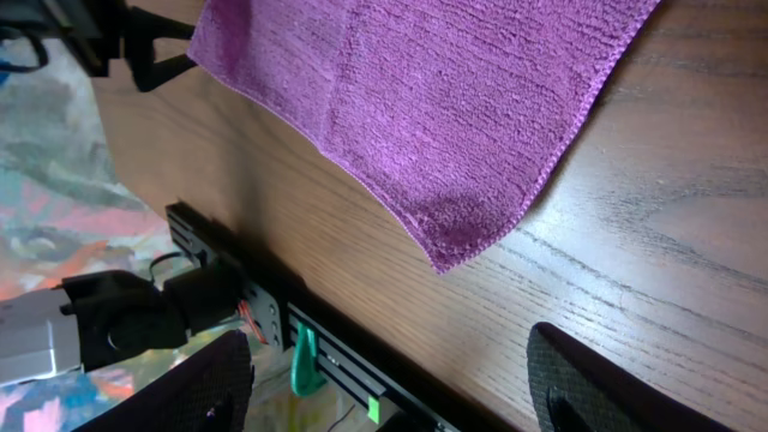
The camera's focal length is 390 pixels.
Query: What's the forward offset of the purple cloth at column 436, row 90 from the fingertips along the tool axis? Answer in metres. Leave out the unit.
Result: 0.146
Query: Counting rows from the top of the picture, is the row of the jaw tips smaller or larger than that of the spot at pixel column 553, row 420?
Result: smaller
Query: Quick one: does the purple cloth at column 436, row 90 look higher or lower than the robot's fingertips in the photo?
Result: higher
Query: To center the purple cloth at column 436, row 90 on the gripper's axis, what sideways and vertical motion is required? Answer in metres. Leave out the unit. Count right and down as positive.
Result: (0.029, -0.045)
